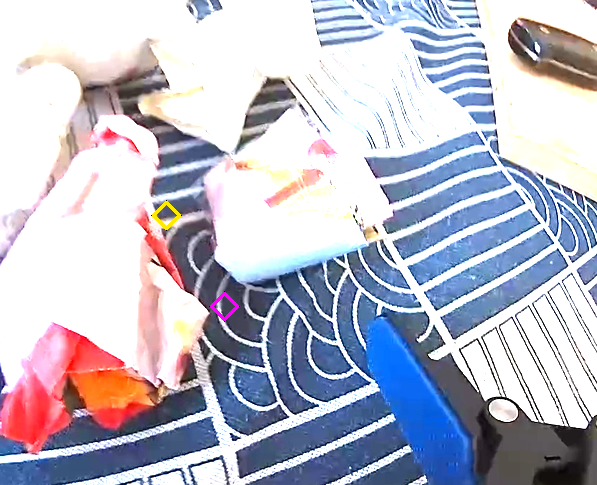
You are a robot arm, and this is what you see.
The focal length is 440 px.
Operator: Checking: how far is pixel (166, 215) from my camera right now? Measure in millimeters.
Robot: 140
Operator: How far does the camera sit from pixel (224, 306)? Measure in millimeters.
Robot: 127
